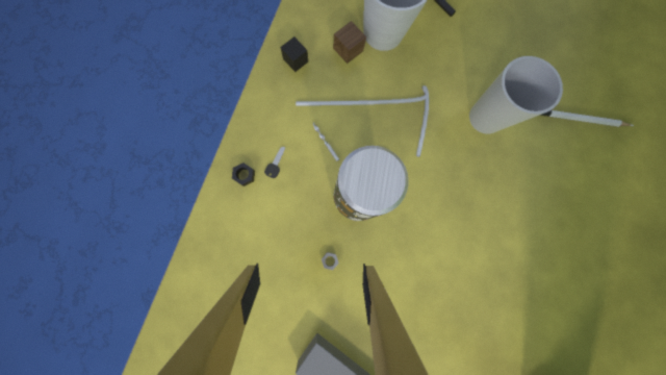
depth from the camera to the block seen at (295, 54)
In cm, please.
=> 38.5 centimeters or so.
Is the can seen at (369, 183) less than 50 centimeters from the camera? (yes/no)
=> Yes
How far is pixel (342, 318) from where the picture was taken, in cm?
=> It's about 36.1 centimeters away.
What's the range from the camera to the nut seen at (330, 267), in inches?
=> Maybe 14.2 inches.
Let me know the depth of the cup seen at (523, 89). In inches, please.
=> The depth is 14.3 inches.
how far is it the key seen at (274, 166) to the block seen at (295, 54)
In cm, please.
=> The distance is about 15.1 centimeters.
